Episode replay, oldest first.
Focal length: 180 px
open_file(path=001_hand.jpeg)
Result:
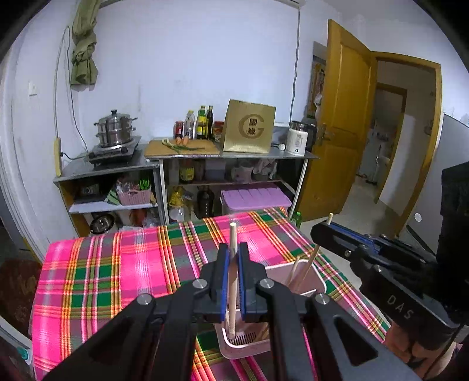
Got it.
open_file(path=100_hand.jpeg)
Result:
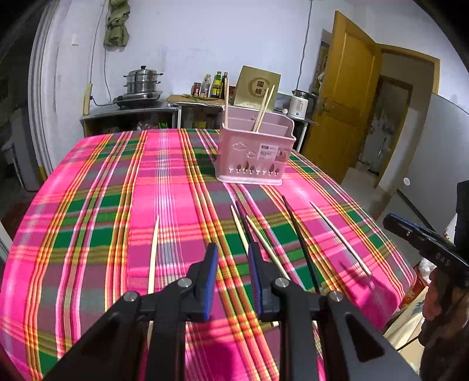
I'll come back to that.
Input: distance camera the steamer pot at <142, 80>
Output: 94.5 cm.
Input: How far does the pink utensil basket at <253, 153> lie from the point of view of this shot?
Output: 33.2 cm.
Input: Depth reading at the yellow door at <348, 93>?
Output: 124.0 cm.
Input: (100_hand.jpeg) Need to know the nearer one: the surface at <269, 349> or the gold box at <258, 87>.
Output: The surface at <269, 349>.
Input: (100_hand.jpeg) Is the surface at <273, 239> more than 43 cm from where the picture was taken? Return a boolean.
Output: False
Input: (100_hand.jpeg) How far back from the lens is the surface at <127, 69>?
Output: 104.8 cm.
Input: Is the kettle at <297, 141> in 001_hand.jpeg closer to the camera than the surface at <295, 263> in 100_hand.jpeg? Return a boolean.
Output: False
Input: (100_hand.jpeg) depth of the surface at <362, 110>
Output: 139.0 cm.
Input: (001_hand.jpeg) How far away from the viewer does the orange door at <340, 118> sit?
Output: 119.9 cm.
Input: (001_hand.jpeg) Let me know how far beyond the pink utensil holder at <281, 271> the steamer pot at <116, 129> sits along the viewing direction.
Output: 61.2 cm.
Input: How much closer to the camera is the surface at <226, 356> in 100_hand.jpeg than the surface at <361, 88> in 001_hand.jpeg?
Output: 96.6 cm.
